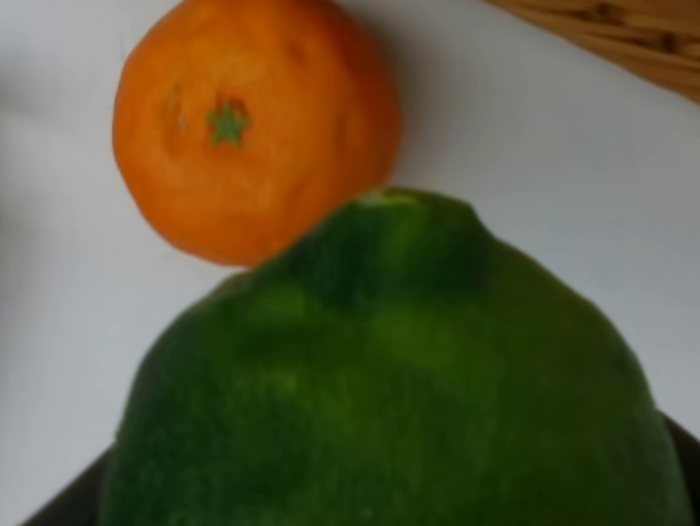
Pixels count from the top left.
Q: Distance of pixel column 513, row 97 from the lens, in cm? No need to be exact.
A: 25
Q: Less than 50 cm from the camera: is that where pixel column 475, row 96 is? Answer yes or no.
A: Yes
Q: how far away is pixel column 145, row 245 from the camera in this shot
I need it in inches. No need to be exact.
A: 10
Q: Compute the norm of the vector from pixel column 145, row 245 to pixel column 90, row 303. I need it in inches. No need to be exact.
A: 1
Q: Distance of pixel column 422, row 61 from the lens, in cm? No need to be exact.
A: 25
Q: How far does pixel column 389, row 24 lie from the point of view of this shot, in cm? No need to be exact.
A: 25
